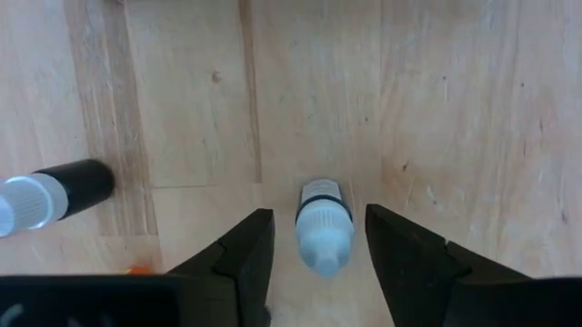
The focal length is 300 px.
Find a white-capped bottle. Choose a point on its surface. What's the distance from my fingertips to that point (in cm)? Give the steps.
Where the fingertips would meet: pixel (320, 215), depth ≈ 10.9 cm
White-capped bottle: pixel (323, 222), depth ≈ 8.6 cm
Ahead = object depth - fingertip depth = 8.6 - 10.9 = -2.3 cm
Right of the fingertips ≈ -0.1 cm
Down from the fingertips ≈ -0.2 cm
Straight-line distance = √(ahead² + right² + down²) = √((-2.3)² + (-0.1)² + (-0.2)²) = 2.3 cm
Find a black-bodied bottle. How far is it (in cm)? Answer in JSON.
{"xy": [55, 196], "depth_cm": 9.4}
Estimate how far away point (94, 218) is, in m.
0.126
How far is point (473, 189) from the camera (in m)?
0.112
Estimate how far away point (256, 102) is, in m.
0.111
